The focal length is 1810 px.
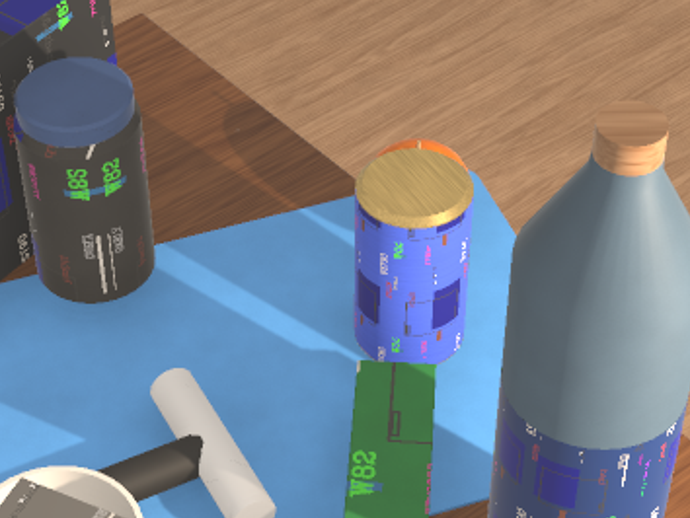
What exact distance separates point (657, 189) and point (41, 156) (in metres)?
0.403

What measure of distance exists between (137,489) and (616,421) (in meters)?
0.293

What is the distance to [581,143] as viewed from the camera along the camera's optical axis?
7.274 ft

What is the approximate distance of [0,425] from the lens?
104.4 centimetres

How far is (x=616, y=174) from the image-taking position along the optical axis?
2.488 ft

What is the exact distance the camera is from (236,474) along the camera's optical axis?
98.4 centimetres

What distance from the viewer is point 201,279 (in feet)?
3.713

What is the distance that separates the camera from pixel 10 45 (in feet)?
3.417

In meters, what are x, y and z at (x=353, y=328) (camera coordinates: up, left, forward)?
(-0.042, -0.005, 1.101)

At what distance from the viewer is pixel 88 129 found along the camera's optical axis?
1.019 meters

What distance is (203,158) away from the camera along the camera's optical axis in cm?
121.9

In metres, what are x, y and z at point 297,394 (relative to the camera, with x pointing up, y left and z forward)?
(-0.079, 0.028, 1.062)
